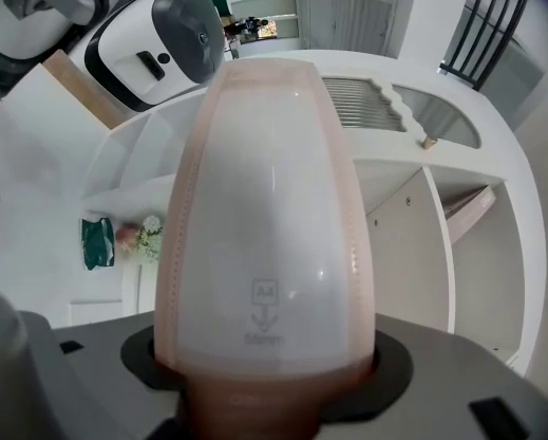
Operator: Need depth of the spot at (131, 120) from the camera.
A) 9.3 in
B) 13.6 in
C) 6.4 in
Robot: B
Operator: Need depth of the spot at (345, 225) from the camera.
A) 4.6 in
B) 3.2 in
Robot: B
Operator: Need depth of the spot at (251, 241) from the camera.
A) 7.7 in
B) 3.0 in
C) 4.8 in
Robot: B
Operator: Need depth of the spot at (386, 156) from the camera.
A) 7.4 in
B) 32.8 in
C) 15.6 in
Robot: A
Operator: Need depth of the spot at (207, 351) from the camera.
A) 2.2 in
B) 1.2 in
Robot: A
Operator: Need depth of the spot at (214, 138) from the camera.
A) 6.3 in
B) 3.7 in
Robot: B
